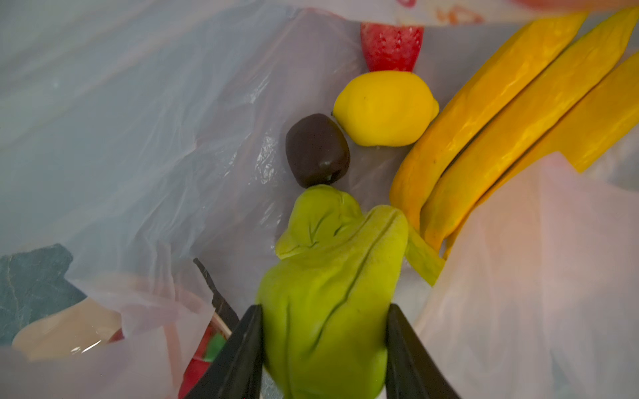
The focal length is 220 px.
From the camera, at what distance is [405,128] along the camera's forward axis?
0.598ft

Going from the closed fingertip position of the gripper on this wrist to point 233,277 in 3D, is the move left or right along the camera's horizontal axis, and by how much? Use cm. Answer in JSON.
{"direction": "left", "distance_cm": 9.6}

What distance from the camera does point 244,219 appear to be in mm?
243

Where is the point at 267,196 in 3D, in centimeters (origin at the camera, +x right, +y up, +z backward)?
(-6.1, -0.3, -24.1)

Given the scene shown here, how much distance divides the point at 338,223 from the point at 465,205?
9.6 centimetres

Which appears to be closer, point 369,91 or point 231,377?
point 231,377

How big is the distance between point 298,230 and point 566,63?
0.711ft

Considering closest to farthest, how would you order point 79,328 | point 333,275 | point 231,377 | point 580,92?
point 231,377, point 333,275, point 580,92, point 79,328

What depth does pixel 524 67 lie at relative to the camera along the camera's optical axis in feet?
0.518

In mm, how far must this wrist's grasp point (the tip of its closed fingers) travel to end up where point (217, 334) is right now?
137

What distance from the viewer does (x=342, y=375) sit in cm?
7.5

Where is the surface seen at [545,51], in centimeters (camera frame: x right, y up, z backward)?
(15.3, 9.1, -15.3)

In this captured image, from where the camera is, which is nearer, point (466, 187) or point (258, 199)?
point (466, 187)

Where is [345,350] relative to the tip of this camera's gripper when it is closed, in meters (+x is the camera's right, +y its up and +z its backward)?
(0.008, 0.000, 0.017)

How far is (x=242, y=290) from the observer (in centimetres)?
23.8

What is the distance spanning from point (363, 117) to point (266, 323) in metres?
0.154

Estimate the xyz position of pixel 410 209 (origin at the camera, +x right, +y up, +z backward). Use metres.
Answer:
(0.072, -0.013, -0.184)

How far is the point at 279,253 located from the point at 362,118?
139 millimetres

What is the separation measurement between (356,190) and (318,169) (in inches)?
2.29

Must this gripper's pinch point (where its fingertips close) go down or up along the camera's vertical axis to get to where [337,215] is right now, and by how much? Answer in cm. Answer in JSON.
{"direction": "up", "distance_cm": 3.4}

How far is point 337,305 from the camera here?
0.267 feet

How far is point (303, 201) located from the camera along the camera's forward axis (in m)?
0.184

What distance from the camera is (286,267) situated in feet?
0.307

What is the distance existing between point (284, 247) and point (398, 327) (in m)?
0.145

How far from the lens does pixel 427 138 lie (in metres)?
0.185

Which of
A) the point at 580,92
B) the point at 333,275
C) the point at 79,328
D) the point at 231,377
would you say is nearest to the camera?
the point at 231,377

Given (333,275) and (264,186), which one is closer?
(333,275)
